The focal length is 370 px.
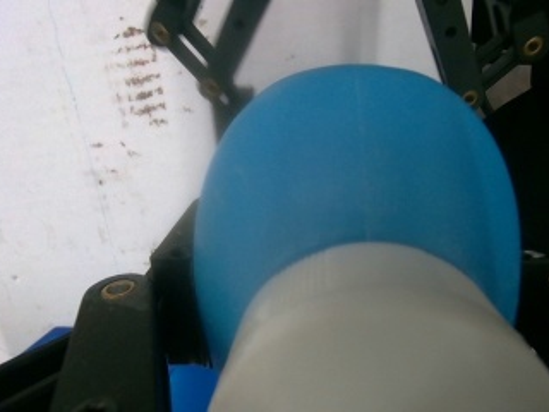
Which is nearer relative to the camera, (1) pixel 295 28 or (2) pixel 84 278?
(1) pixel 295 28

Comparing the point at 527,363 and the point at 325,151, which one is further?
the point at 325,151

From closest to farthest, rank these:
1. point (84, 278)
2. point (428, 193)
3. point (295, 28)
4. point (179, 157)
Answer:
1. point (428, 193)
2. point (295, 28)
3. point (179, 157)
4. point (84, 278)

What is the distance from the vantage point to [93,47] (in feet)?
0.952

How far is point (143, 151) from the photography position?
1.018 ft

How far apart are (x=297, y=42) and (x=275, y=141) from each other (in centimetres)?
20.7

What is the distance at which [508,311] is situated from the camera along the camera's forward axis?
0.267ft

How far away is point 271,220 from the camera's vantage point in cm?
7.9

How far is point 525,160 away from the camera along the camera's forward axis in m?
0.372

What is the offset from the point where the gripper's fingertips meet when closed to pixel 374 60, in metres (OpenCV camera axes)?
(0.054, -0.109, 0.143)

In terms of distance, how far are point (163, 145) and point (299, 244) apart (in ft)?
0.832

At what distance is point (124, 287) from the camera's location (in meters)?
0.089

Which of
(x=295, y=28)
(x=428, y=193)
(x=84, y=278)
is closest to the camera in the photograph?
(x=428, y=193)

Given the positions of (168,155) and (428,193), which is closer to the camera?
(428,193)

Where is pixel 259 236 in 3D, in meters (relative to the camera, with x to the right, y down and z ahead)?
(-0.003, 0.006, 0.080)

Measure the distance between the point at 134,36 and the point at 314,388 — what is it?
0.297 meters

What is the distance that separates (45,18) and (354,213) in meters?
0.320

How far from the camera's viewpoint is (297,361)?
0.052 metres

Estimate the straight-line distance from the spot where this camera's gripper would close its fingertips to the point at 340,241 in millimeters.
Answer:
39

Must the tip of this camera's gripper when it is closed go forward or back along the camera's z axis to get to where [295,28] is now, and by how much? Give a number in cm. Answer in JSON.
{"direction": "forward", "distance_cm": 14.6}

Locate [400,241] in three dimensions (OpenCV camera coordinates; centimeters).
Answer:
(2.5, 0.7, 7.3)

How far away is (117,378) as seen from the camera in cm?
6.4

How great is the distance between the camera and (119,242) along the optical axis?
343 millimetres

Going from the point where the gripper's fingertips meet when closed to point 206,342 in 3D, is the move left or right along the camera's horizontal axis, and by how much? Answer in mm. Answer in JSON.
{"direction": "left", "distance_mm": 33}

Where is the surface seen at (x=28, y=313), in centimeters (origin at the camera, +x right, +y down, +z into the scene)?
(-24.9, 10.9, 39.1)

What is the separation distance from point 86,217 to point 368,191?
1.063 feet

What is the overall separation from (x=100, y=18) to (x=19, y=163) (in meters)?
0.148
